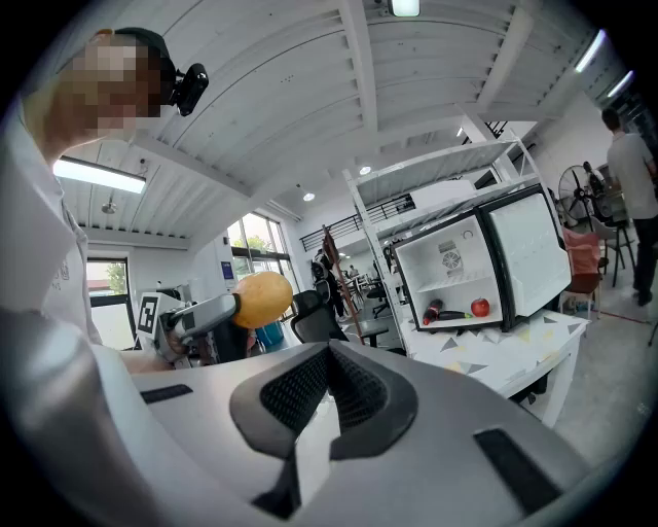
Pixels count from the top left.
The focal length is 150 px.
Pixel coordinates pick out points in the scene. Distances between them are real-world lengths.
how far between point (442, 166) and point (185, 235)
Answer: About 13.4 feet.
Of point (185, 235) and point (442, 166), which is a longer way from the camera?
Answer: Point (185, 235).
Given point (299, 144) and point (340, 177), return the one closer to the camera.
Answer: Point (299, 144).
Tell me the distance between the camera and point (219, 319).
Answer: About 0.5 feet.
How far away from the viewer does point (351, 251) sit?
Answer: About 20.2 feet.
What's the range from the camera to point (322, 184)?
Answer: About 19.0 feet.
